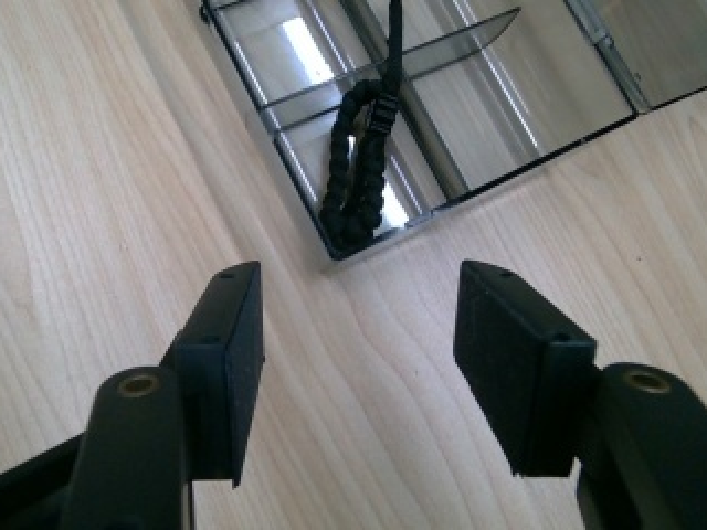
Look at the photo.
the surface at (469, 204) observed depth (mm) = 208
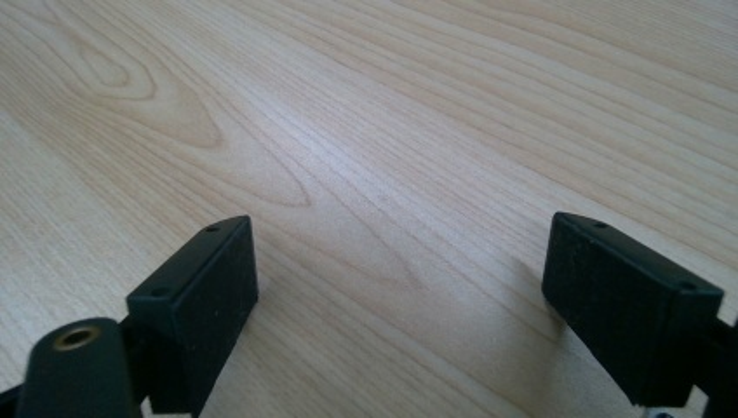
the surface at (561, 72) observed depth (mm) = 146
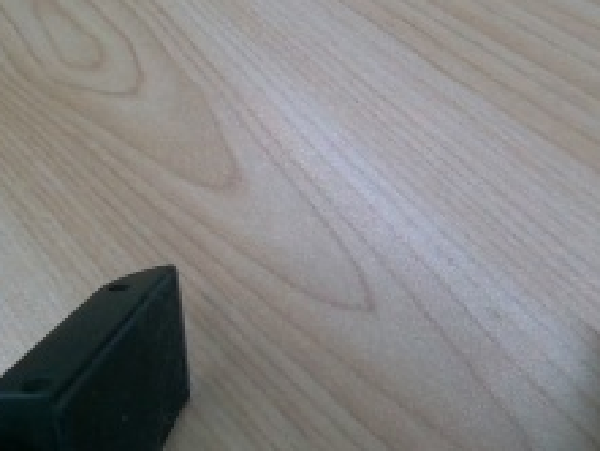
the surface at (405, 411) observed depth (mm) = 98
